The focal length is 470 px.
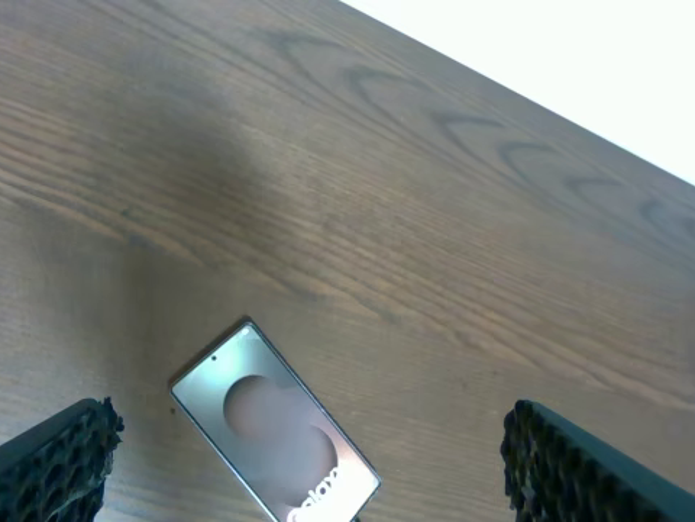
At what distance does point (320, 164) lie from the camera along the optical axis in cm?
44.5

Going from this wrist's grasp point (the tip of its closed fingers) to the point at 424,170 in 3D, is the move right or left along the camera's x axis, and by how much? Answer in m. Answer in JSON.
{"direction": "right", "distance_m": 0.088}

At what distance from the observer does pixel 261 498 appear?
0.327 meters

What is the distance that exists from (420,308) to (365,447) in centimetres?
13.6

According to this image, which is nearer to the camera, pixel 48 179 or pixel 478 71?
pixel 48 179

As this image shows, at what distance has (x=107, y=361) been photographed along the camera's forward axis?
1.023 ft

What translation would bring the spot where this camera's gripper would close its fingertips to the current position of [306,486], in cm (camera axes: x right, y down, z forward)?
(-2.2, 13.0, 24.4)

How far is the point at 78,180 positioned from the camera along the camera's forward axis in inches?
13.38

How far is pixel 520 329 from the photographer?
492 millimetres

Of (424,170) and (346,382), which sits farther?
(424,170)

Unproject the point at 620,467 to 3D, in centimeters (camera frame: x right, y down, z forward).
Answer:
(4.0, 3.0, 7.1)

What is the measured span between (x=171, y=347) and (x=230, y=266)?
0.079 m

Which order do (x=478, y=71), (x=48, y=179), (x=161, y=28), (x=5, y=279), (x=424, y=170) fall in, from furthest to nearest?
(x=478, y=71) → (x=424, y=170) → (x=161, y=28) → (x=48, y=179) → (x=5, y=279)

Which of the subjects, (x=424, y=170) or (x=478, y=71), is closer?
(x=424, y=170)

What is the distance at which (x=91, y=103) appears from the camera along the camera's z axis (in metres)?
0.366

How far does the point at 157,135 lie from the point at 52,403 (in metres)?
0.219

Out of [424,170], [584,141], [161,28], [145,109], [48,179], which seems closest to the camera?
[48,179]

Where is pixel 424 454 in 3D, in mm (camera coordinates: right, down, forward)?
(64, 162, 398)

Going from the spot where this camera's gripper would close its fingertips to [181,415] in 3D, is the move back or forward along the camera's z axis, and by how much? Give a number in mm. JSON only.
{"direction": "forward", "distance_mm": 228}

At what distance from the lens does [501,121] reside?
587 mm

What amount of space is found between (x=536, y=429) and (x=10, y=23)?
1.544 feet

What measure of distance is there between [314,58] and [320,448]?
375 mm

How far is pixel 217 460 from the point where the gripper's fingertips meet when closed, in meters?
0.267

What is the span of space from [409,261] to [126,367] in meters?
0.264

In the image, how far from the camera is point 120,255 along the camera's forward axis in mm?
337

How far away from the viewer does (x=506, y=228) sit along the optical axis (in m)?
0.530

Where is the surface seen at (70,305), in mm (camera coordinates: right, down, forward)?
(-193, 31, 311)
